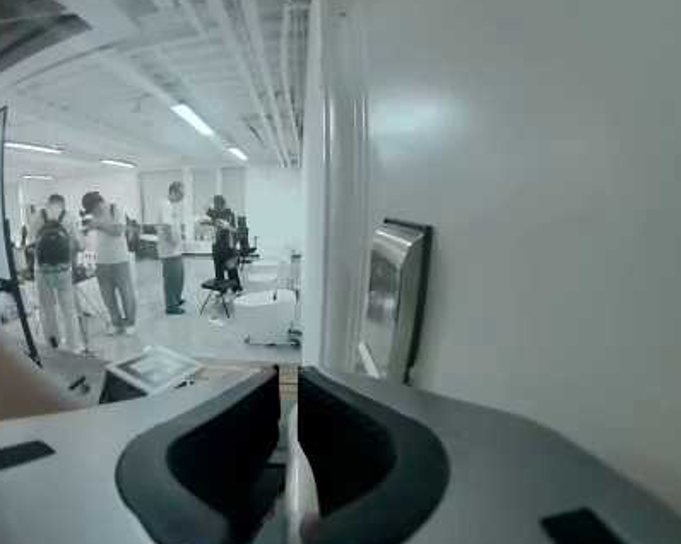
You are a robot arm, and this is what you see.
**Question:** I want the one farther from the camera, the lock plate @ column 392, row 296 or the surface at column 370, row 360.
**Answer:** the surface at column 370, row 360

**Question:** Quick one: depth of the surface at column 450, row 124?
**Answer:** 10.1 centimeters

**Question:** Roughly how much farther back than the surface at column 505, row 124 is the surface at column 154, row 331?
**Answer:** 244.3 centimeters

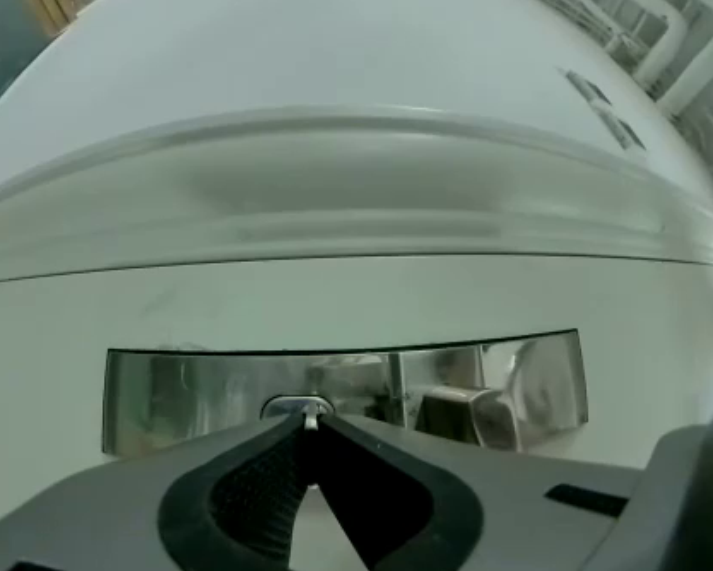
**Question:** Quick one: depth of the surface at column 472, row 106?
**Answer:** 19.0 centimeters

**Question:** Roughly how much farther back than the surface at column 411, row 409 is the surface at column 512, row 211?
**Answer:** 5.2 centimeters

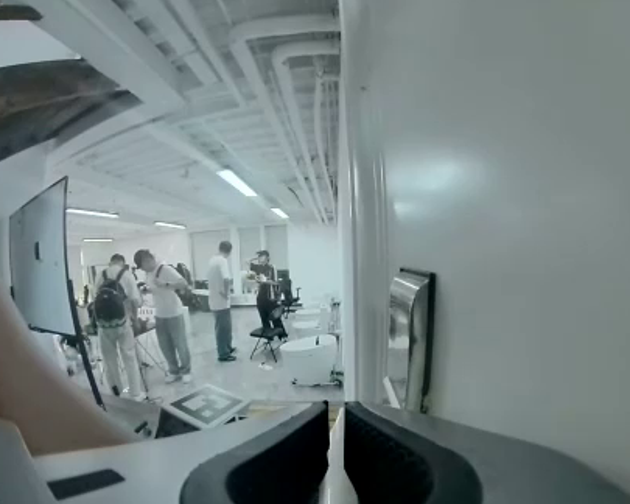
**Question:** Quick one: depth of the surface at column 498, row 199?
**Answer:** 6.7 centimeters

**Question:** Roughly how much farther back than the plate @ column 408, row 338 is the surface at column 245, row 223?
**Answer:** 418.2 centimeters

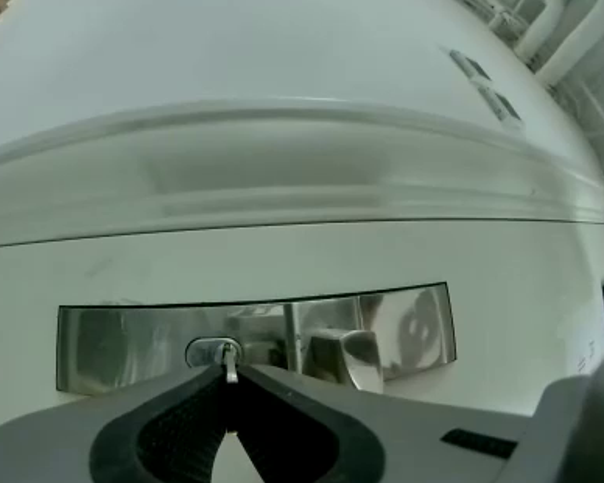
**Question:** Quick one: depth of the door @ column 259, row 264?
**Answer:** 16.6 centimeters

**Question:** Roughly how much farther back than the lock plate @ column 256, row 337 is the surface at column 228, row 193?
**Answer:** 2.7 centimeters

